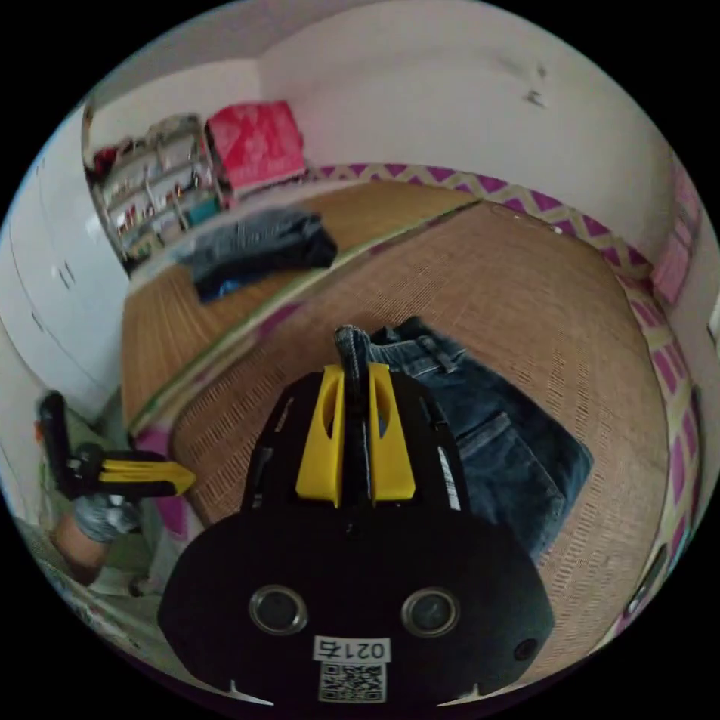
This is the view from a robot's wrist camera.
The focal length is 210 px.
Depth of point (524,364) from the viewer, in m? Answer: About 0.356 m.
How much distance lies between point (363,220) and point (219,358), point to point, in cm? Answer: About 85.8 cm.
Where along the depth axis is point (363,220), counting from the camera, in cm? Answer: About 88.4 cm.
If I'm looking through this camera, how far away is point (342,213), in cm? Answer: About 98.8 cm.
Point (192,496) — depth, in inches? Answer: About 9.9 in.
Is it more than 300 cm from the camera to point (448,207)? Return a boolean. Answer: False
